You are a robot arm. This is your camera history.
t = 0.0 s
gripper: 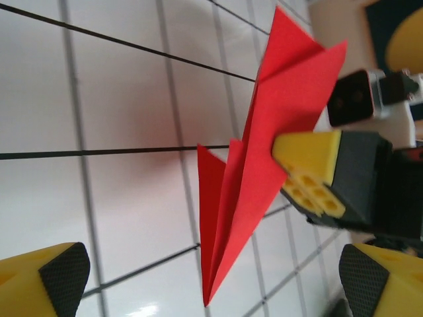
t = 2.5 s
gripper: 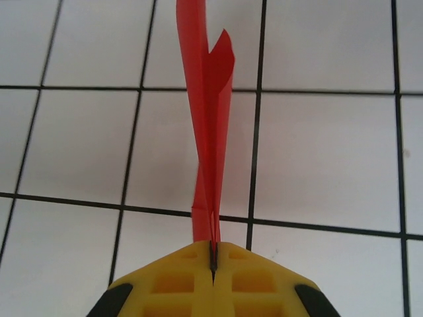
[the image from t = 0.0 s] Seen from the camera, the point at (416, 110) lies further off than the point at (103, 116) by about 38.7 centimeters.
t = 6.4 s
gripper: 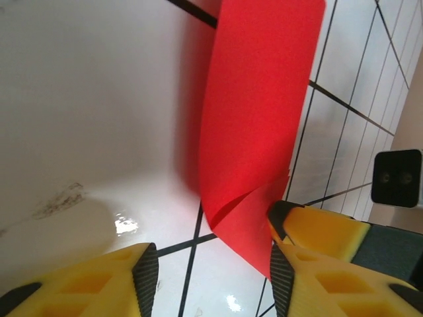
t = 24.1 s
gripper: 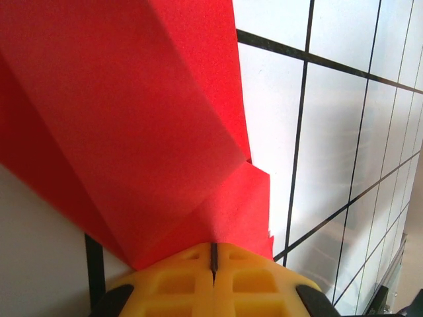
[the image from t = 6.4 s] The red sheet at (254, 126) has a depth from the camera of 13.6 centimeters.
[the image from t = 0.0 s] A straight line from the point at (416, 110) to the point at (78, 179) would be 71.7 centimeters long.
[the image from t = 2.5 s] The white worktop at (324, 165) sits 18.6 centimeters from the camera.
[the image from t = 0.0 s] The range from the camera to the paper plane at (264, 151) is 16.2 centimeters.
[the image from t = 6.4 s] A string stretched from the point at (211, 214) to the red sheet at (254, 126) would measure 5.0 centimeters.
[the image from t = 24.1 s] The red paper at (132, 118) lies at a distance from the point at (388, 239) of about 47.1 centimeters.
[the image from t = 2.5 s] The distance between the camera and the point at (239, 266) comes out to 7.3 centimeters.
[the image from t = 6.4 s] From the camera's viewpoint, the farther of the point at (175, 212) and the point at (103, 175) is the point at (175, 212).
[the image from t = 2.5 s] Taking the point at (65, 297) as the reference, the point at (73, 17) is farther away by 5.5 centimeters.
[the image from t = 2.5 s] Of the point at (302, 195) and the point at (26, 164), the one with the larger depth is the point at (26, 164).
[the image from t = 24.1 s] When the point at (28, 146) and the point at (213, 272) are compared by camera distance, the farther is the point at (213, 272).
